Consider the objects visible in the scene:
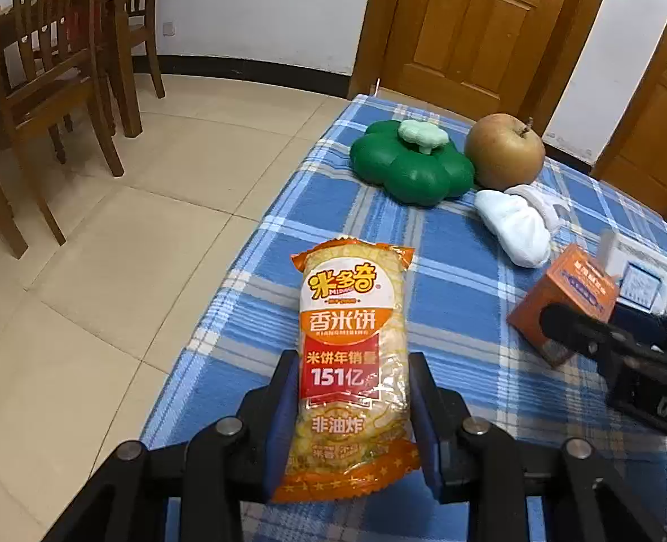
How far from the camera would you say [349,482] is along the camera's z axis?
90mm

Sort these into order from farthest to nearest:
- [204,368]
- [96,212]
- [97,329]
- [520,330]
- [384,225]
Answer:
[96,212], [97,329], [384,225], [520,330], [204,368]

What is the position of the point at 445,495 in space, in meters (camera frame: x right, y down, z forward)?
(0.024, 0.050, 0.063)

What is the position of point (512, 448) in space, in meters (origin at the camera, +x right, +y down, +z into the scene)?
(0.040, 0.041, 0.064)

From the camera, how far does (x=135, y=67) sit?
5.447ft

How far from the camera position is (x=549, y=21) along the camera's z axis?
3.600 ft

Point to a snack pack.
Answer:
[353, 373]

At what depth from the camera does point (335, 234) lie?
0.681 ft

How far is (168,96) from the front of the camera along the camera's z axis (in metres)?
1.49

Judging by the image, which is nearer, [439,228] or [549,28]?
[439,228]

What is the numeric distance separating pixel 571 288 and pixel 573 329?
0.03 meters

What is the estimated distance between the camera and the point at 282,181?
112.6 cm

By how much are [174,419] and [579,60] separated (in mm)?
1782

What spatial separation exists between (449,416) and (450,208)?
19.0 centimetres

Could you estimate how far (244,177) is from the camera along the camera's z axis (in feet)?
3.67

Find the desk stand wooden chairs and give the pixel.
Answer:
(40, 68)

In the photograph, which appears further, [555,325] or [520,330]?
[520,330]

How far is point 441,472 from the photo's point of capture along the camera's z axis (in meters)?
0.07

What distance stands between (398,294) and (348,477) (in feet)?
0.22
